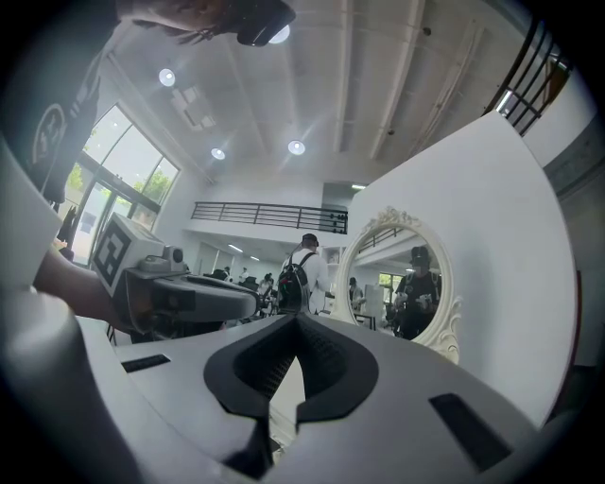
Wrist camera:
The distance between the lens and the spot at pixel (355, 181) is 4.48m.
From the lens, the spot at pixel (225, 250) is about 5.70m away.
The depth of the spot at pixel (303, 198) is 4.44m.
Seen from the camera, the spot at pixel (388, 166) lies at a depth of 4.53m.
The spot at pixel (248, 241) sits 4.47m from the camera.
The spot at pixel (319, 180) has a depth from the camera of 4.63m.
